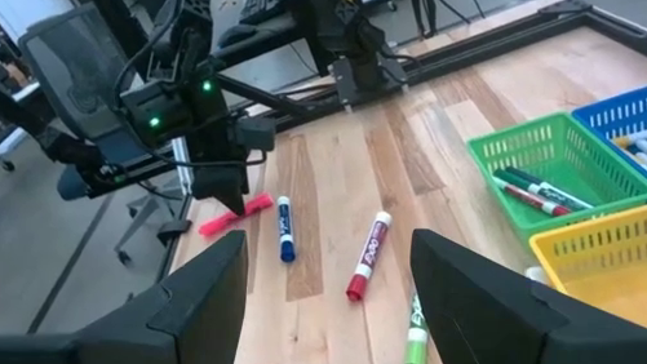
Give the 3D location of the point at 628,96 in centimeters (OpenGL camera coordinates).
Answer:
(32.6, 9.3, -47.3)

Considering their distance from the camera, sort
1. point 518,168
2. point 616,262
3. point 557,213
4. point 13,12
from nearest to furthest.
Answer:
1. point 616,262
2. point 557,213
3. point 518,168
4. point 13,12

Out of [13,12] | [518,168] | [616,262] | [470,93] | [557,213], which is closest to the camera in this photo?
[616,262]

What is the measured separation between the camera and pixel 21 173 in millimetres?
3689

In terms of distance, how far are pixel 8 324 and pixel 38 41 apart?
144.6 centimetres

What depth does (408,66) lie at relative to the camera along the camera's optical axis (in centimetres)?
78.8

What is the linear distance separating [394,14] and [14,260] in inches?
128.52

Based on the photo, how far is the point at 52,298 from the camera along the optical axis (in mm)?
2067

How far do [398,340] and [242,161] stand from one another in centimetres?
30.2

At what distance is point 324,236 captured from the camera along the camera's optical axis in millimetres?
543

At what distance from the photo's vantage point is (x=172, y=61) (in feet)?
1.61

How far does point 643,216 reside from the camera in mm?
361

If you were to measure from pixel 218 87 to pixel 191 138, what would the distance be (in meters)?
0.08

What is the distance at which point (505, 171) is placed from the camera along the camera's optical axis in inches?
19.98

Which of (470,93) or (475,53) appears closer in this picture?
(470,93)

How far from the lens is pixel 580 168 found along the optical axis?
1.558 ft

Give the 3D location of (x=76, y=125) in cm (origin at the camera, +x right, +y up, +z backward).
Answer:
(-129.4, 29.4, -208.5)

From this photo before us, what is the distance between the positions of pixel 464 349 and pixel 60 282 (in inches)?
101.61

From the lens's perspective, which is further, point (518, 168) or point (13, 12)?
point (13, 12)

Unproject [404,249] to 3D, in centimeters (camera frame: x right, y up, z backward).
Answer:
(9.0, -7.6, -48.3)

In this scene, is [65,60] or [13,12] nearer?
[65,60]

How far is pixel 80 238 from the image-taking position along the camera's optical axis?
2442 millimetres

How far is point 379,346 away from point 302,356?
7.7 cm
